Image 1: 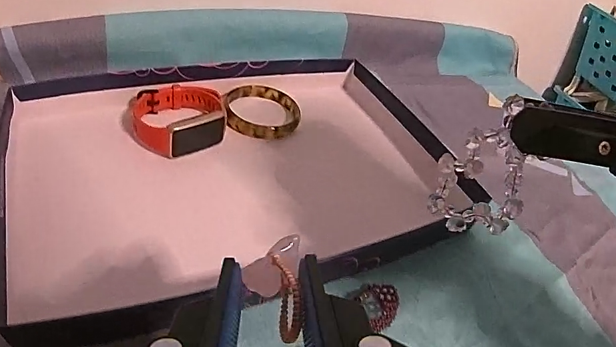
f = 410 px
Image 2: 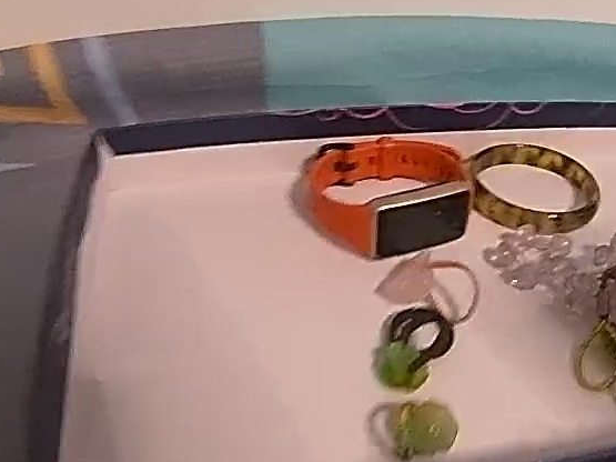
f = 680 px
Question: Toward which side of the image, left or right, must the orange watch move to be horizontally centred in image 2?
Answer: left

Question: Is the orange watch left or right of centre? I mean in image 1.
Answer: left

